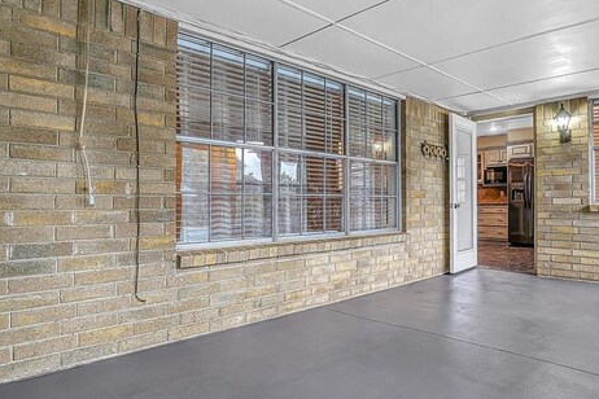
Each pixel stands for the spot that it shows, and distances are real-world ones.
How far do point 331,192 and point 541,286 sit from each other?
291cm

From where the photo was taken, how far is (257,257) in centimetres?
347

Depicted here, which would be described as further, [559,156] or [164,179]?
[559,156]

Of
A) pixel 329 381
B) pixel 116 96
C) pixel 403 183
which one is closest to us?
pixel 329 381

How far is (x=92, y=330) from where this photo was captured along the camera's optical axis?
2678mm

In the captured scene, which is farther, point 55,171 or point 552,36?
point 552,36

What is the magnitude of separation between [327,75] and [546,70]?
7.62 ft

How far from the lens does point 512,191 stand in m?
8.95

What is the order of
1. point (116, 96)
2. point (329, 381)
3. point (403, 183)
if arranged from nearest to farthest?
point (329, 381) < point (116, 96) < point (403, 183)

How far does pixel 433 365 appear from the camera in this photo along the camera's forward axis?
2514mm

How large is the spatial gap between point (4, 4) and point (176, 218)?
65.6 inches

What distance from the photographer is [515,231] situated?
881cm

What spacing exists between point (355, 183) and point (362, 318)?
161 cm

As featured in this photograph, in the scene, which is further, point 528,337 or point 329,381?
point 528,337

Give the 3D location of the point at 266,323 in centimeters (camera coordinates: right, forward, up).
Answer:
(-28, 348, -106)

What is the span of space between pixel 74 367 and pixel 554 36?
14.2 ft

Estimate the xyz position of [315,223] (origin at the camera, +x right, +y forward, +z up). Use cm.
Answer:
(18, 418, -25)

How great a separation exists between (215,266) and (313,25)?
2070mm

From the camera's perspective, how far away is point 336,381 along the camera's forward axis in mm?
2331

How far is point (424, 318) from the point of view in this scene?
355 cm

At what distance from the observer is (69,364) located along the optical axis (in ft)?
8.52

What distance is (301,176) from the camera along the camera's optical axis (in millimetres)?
4020

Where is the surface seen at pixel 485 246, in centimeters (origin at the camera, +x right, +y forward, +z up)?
(425, 886, -108)
